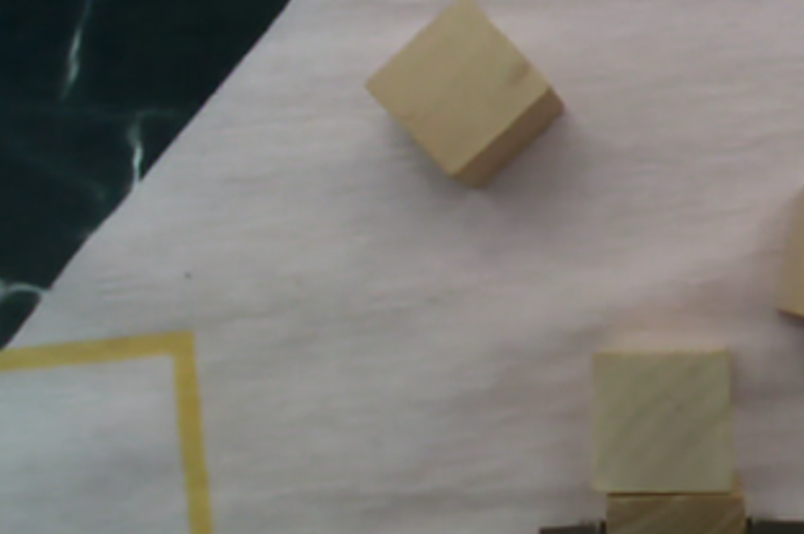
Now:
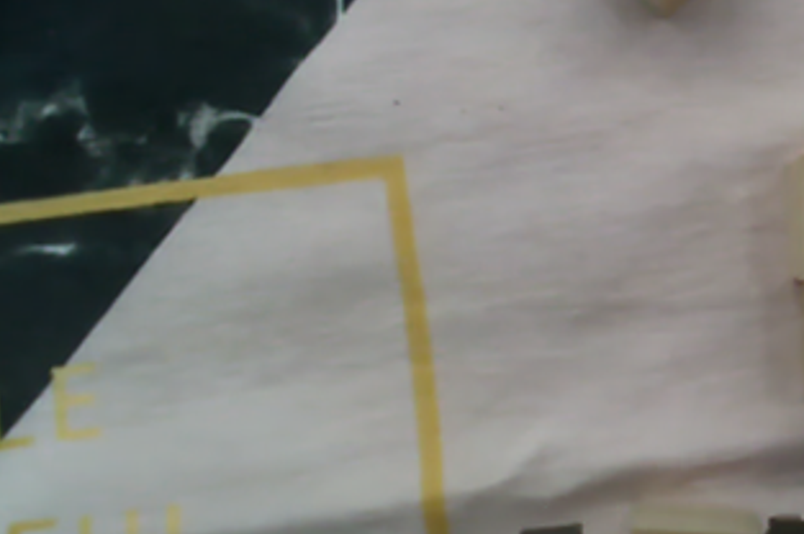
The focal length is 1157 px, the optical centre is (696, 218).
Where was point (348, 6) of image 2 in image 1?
[144, 175]
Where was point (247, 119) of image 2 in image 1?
[36, 292]
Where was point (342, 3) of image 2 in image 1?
[139, 172]
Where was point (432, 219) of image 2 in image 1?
[223, 400]
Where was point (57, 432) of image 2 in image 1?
out of view
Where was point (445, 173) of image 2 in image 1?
[238, 351]
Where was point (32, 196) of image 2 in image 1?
out of view
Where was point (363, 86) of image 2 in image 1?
[157, 257]
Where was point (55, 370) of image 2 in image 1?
out of view
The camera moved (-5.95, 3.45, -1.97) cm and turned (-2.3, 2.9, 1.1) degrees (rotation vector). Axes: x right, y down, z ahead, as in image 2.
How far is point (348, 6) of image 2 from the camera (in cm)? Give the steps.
Match in image 1: (144, 175)
Lens distortion: small
Corrected for the turn = (144, 175) rotated by (2.3, -2.9, -1.1) degrees = (68, 138)
Disparity in x = 68 - 348 = -280 px
Pixels from centre = 68 - 696 = -628 px
Depth = (focal length · move right - pixels from centre · move ahead) / disparity = (1157 · (-5.95) - (-628) · (-1.97)) / (-280) = (-6884.15 - 1237.16) / (-280) = -8121.31 / (-280) = 29.0 cm
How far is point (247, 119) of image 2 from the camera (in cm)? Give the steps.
Match in image 1: (36, 292)
Lens distortion: small
Corrected for the turn = (36, 292) rotated by (2.3, -2.9, -1.1) degrees = (-41, 261)
Disparity in x = -41 - 247 = -288 px
Pixels from centre = -41 - 696 = -737 px
Depth = (focal length · move right - pixels from centre · move ahead) / disparity = (1157 · (-5.95) - (-737) · (-1.97)) / (-288) = (-6884.15 - 1451.89) / (-288) = -8336.04 / (-288) = 28.9 cm
